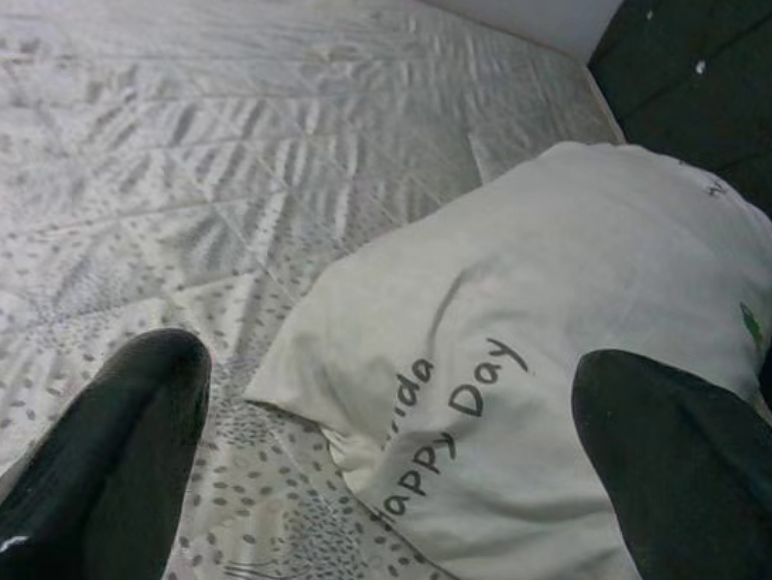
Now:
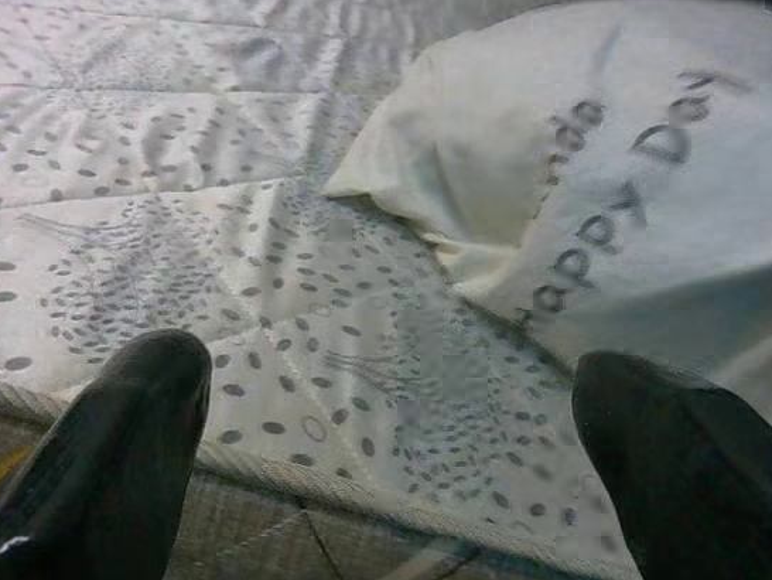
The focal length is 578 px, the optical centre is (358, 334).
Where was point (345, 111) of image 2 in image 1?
[275, 288]
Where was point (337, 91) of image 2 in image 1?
[270, 265]
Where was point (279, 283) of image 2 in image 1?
[197, 501]
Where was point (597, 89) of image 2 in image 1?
[430, 348]
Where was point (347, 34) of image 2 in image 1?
[289, 185]
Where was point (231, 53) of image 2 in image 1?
[179, 245]
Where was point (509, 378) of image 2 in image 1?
[374, 559]
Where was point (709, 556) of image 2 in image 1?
on the gripper
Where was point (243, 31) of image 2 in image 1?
[193, 214]
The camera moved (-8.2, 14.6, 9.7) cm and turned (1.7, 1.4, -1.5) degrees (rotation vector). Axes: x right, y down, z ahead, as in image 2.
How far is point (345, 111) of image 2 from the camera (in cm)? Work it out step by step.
In image 1: (275, 288)
Lens distortion: small
Without the rotation = (275, 288) rotated by (-1.7, -1.4, 1.5) degrees = (262, 303)
Parallax in y = 303 - 111 = 192 px
Pixels from centre = 303 - 334 = -31 px
Depth = (focal length * move down - pixels from centre * move ahead) / parallax = (578 * 14.6 - (-31) * 9.7) / 192 = (8438.8 - (-300.7)) / 192 = 8739.5 / 192 = 45.5 cm
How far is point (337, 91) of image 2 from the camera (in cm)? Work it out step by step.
In image 1: (270, 265)
Lens distortion: small
Without the rotation = (270, 265) rotated by (-1.7, -1.4, 1.5) degrees = (257, 280)
Parallax in y = 280 - 91 = 189 px
Pixels from centre = 280 - 334 = -54 px
Depth = (focal length * move down - pixels from centre * move ahead) / parallax = (578 * 14.6 - (-54) * 9.7) / 189 = (8438.8 - (-523.8)) / 189 = 8962.6 / 189 = 47.4 cm
